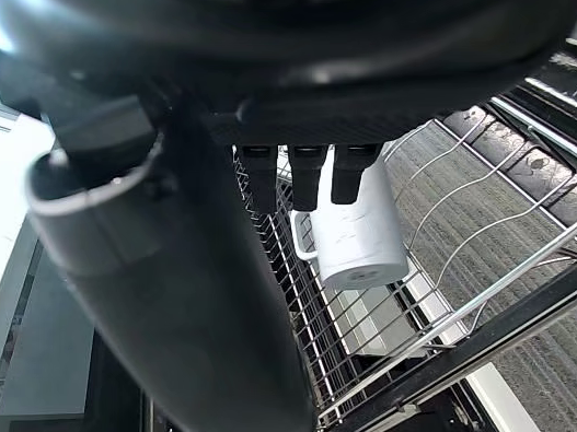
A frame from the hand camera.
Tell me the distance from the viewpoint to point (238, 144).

About 3.2in from the camera.

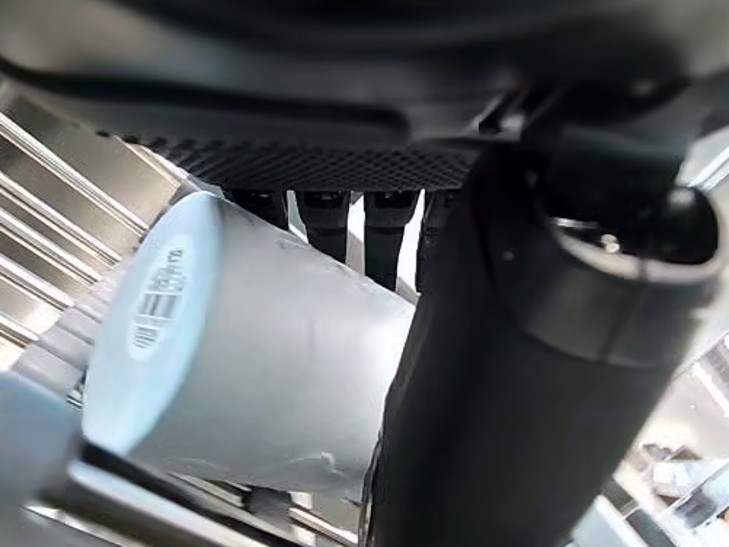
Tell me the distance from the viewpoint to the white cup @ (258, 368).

About 3.2in from the camera.

